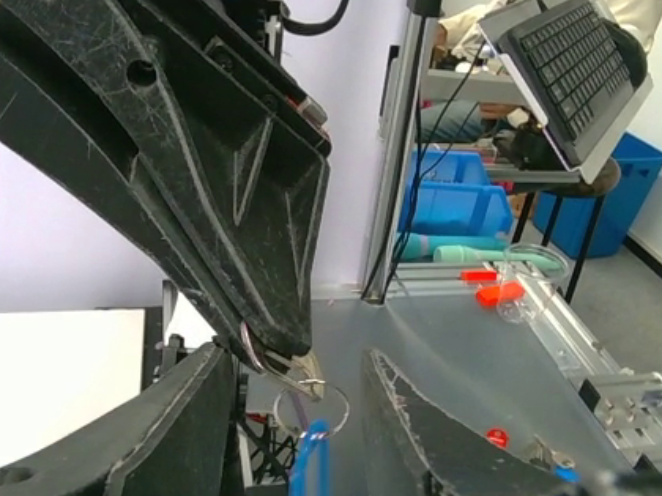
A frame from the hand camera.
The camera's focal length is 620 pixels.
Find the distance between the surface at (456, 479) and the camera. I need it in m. 0.071 meters.
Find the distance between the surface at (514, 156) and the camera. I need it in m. 1.405 meters.
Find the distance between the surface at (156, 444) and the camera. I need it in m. 0.084 meters.
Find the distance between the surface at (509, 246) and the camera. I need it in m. 1.071 meters.
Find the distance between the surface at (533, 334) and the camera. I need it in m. 0.861 meters.
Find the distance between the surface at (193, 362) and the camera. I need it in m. 0.127 meters.
